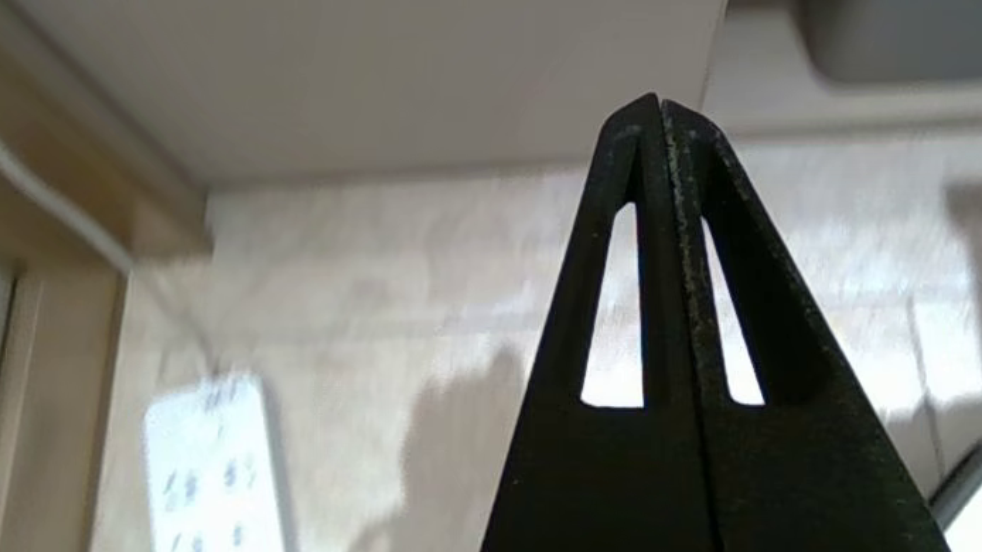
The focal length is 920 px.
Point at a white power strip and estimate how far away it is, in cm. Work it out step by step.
Location: (212, 483)
Edge pixels: (151, 516), (279, 505)
Apparent size = √((279 - 151)² + (516 - 505)²) = 128 px
Real size ≈ 10.0 cm
Depth = focal length × real size / apparent size = 920 × 10.0 / 128 = 71.9 cm
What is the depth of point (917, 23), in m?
0.688
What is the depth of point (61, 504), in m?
0.701
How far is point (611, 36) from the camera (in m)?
0.611
